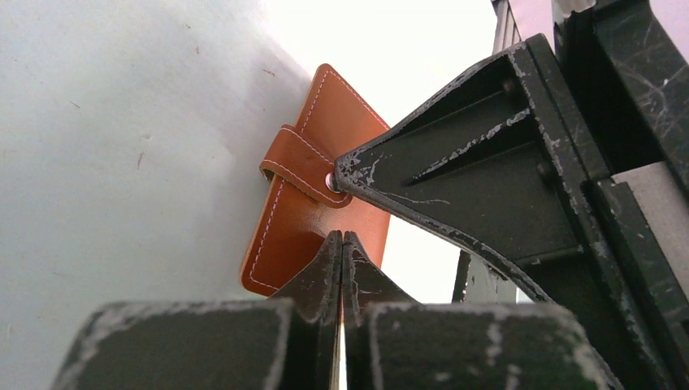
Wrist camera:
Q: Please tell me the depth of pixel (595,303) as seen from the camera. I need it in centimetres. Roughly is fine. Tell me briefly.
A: The camera sees pixel (595,303) at a depth of 8 centimetres.
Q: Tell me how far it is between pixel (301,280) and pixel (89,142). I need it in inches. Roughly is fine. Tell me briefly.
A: The segment joining pixel (301,280) and pixel (89,142) has a length of 3 inches.
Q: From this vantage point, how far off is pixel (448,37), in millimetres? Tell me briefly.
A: The distance from the camera to pixel (448,37) is 323 millimetres.
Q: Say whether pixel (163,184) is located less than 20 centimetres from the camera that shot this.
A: yes
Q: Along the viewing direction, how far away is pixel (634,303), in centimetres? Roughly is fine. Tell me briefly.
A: The camera is separated from pixel (634,303) by 7 centimetres.
